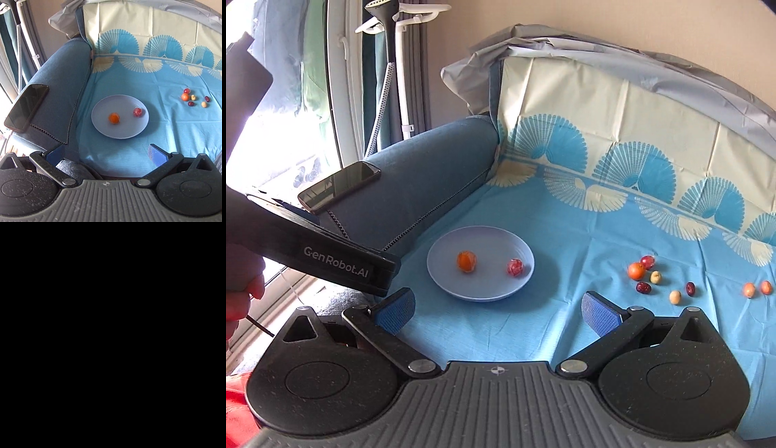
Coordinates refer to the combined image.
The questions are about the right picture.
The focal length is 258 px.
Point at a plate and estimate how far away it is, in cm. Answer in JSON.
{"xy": [481, 293], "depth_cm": 43.0}
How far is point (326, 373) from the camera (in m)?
0.046
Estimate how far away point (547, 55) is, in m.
0.649
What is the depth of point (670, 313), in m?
0.394
